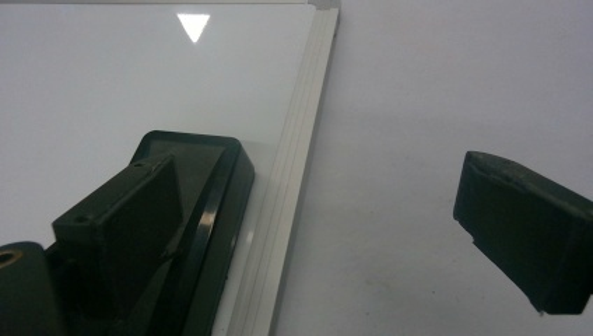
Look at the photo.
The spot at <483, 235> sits 8.1 centimetres from the camera.
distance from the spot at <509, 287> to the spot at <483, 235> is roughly 7.5 centimetres
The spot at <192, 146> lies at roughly 13.8 centimetres from the camera.
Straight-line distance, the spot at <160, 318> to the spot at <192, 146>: 7.0 centimetres.
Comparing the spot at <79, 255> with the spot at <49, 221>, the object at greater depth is the spot at <49, 221>.
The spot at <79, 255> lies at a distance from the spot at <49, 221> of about 13.4 centimetres.
